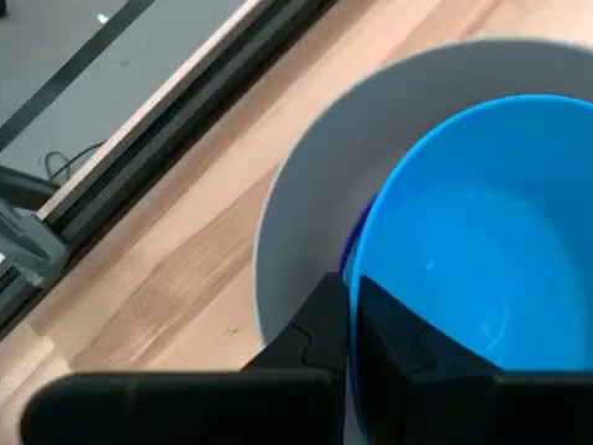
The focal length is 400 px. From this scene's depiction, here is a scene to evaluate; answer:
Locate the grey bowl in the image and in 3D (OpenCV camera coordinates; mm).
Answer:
(308, 198), at (4, -9, 147)

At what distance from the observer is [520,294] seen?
5.18 inches

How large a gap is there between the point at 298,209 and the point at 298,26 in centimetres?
12.3

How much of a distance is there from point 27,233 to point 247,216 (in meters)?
0.107

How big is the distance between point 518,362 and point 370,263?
6.0 cm

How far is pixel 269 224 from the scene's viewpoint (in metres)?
0.138

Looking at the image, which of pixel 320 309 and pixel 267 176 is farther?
pixel 267 176

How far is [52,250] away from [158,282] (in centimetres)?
5.1

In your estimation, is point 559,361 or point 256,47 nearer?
point 559,361

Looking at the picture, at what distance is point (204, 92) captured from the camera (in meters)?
0.207

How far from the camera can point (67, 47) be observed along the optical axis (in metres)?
1.352

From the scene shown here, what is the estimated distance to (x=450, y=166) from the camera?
0.123m

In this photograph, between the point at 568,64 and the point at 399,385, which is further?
the point at 568,64

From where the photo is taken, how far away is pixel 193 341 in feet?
0.651

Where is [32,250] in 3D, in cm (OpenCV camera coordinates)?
(-12.4, 1.3, 19.2)

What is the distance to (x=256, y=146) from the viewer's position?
21.2 centimetres

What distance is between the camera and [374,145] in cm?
15.0

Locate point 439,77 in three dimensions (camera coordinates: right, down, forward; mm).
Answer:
(51, -52, 141)
